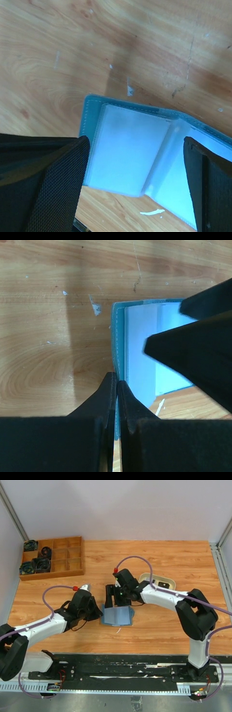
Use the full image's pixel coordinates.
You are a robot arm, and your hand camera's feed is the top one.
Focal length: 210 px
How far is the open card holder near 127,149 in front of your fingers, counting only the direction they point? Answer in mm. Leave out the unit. 12
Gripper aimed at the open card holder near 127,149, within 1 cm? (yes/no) no
